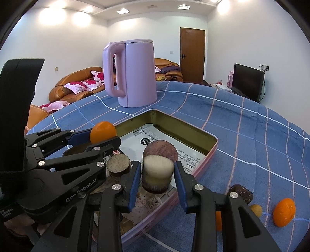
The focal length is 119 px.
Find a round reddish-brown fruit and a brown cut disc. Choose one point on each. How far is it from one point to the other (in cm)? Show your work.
Round reddish-brown fruit: at (161, 151), depth ≈ 14.5 cm
Brown cut disc: at (118, 164), depth ≈ 14.9 cm
Difference in the image plane ≈ 5.9 cm
Depth difference = 14.9 - 14.5 = 0.4 cm
Distance = √(difference in the image plane² + depth difference²) = √(5.9² + 0.4²) = 5.9 cm
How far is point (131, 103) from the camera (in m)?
0.359
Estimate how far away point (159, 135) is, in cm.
24.3
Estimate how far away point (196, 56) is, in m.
3.322
